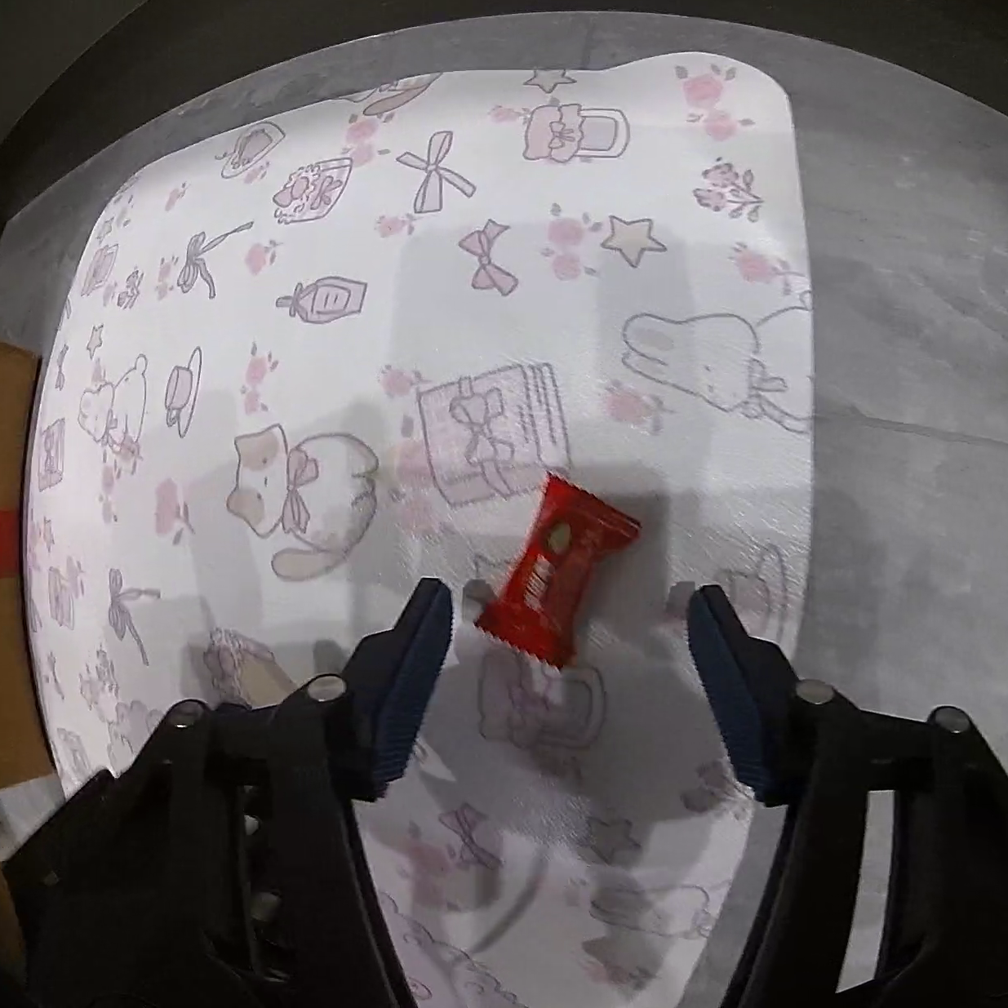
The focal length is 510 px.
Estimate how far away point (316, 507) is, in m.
0.139
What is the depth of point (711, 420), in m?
0.123
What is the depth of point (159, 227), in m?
0.164
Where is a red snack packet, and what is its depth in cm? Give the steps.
Location: (555, 571)
Edge pixels: (516, 649), (597, 497)
Apparent span = sqrt((597 - 516)^2 + (649 - 497)^2) = 172 px
Real span ≈ 4.0 cm
Depth = focal length * real span / apparent span = 510 * 4.0 / 172 = 11.9 cm
